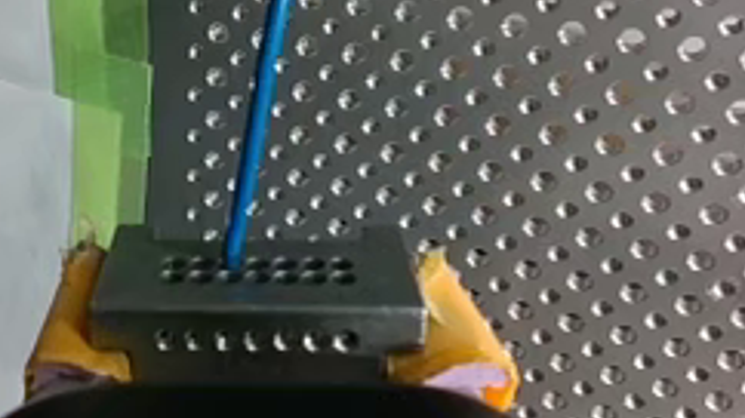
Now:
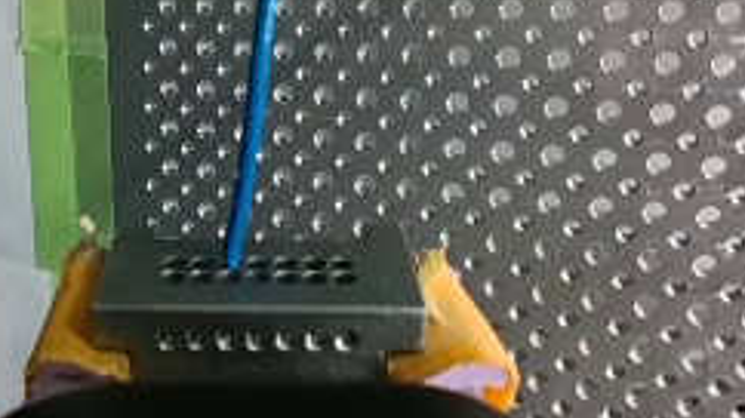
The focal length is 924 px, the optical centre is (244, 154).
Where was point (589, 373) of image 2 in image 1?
[702, 243]
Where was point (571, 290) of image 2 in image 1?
[696, 152]
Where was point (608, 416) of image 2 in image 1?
[714, 288]
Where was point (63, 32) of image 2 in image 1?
out of view
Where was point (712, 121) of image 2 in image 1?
out of view
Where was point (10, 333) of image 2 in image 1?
[26, 163]
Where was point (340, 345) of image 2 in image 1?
moved
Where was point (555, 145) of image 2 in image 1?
out of view
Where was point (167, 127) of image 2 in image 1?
out of view
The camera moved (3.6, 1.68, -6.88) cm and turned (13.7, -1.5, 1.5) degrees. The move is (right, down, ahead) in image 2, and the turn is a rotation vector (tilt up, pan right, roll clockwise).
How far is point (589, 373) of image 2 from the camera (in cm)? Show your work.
Same point in image 1: (702, 243)
Lens distortion: small
Corrected for the turn = (702, 243) rotated by (-13.7, 1.5, -1.5) degrees = (763, 465)
Shift in x = 763 − 589 = 174 px
Pixels from centre = 763 − 244 = 519 px
Depth = (focal length × move right − pixels from centre × move ahead) / shift = (924 × 3.6 − 519 × (-6.88)) / 174 = (3326.4 − (-3570.72)) / 174 = 6897.12 / 174 = 39.6 cm
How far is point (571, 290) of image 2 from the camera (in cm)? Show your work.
Same point in image 1: (696, 152)
Lens distortion: small
Corrected for the turn = (696, 152) rotated by (-13.7, 1.5, -1.5) degrees = (742, 366)
Shift in x = 742 − 571 = 171 px
Pixels from centre = 742 − 244 = 498 px
Depth = (focal length × move right − pixels from centre × move ahead) / shift = (924 × 3.6 − 498 × (-6.88)) / 171 = (3326.4 − (-3426.24)) / 171 = 6752.64 / 171 = 39.5 cm
